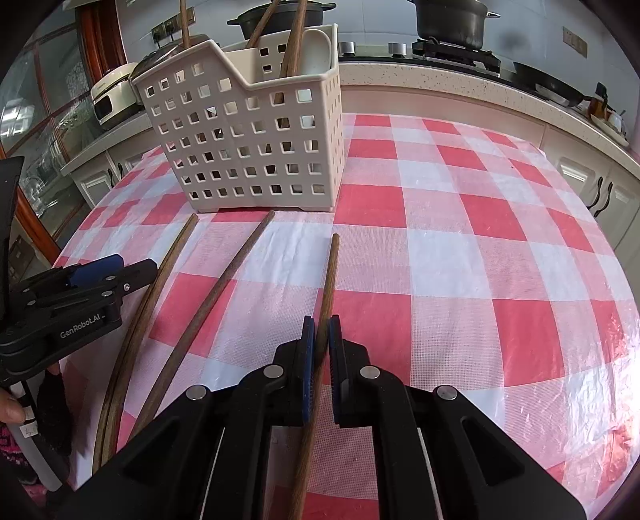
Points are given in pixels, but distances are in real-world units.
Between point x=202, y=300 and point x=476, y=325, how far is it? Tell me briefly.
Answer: Straight line: 17.6 centimetres.
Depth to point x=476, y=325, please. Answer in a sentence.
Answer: It's 12.1 centimetres away.
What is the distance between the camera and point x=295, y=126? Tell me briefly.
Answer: About 14.0 centimetres.
